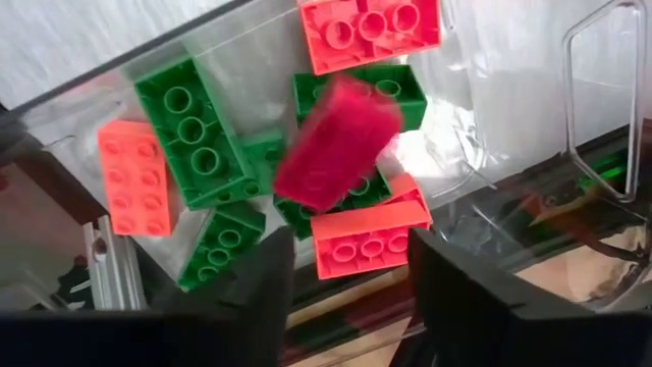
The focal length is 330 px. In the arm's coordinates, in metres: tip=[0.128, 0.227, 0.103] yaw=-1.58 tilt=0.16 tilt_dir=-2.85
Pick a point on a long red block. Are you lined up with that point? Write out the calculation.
Long red block: at (336, 144)
Going straight down, the gripper lands at: (335, 126)
Gap right in the image ≈ -0.005 m
Gap up in the image ≈ 0.021 m (as if seen from straight overhead; perspective puts the point's pixel below the landing spot)
Image right, in the arm's axes = (cos(yaw), sin(yaw)) = (cos(-1.58), sin(-1.58)) = (-0.009, -1.000)
Image up, in the arm's axes = (-sin(yaw), cos(yaw)) = (1.000, -0.009)
Move = gap right × image right + gap up × image up = -0.005 × (-0.009, -1.000) + 0.021 × (1.000, -0.009) = (0.021, 0.005) m
Target = tip + move = (0.128, 0.227) + (0.021, 0.005) = (0.149, 0.232) m
Distance to move = √(0.021² + 0.005²) = 0.022 m
Lined up (within 0.02 m)? 0.022 ≥ 0.02, so no
